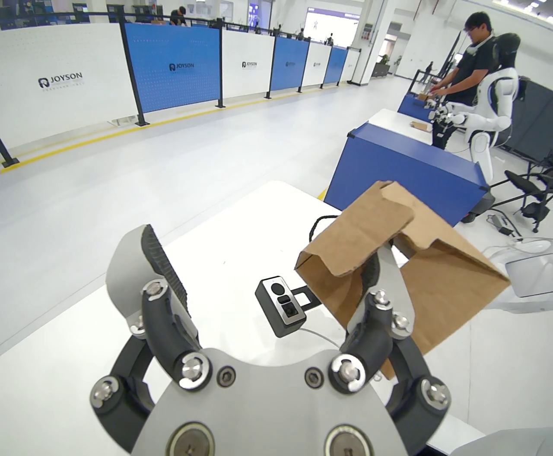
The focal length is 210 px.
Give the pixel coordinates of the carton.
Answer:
(433, 277)

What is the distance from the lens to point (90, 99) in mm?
2055

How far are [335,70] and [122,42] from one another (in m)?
5.679

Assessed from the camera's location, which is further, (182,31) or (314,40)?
(314,40)

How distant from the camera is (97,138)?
2.257 metres

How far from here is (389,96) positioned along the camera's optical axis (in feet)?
17.463

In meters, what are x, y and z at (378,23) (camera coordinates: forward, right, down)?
(4.935, 2.852, -5.486)

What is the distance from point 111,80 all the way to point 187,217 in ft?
6.464

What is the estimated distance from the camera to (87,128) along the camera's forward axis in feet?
7.710

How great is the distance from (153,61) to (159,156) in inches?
50.06

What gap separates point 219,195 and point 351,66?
6849mm

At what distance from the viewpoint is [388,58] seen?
5.474 metres

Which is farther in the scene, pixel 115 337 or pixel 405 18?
pixel 405 18

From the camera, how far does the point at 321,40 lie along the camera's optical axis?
518.1 cm

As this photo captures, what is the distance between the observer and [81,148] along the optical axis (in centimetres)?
206.9

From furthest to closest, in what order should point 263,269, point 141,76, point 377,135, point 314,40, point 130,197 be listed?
point 314,40, point 141,76, point 130,197, point 377,135, point 263,269

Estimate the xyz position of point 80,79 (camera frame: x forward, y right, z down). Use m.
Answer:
(1.892, -1.900, -1.554)

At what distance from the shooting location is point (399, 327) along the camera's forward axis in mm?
81
